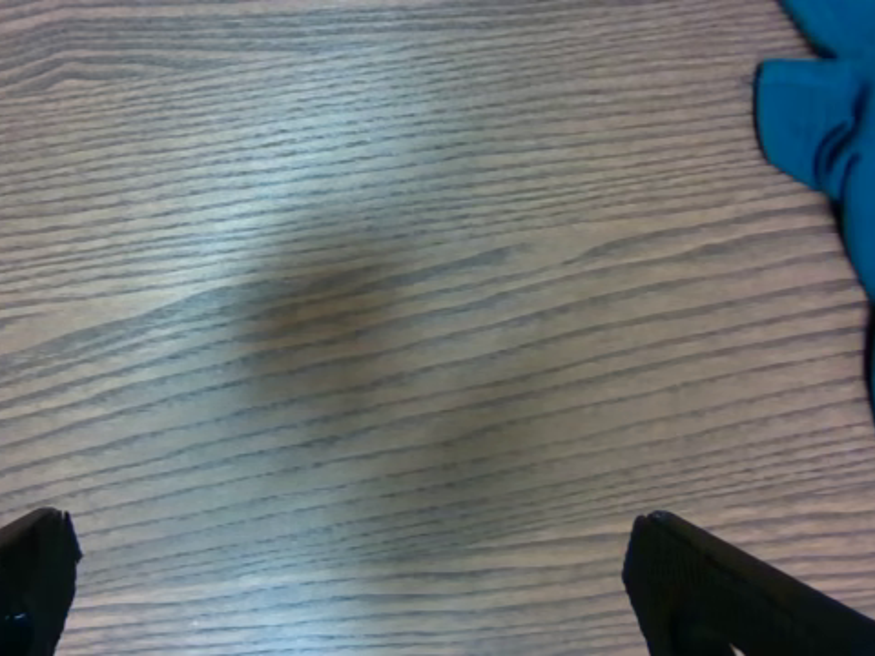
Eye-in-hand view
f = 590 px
Operator: What side-to-side motion aligns the claw with the blue garment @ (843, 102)?
A. right: 173 millimetres
B. left: 173 millimetres
Robot: A.
Operator: how much further forward from the jaw tips to the blue garment
A. 241 millimetres
B. 150 millimetres
C. 93 millimetres
Robot: B.
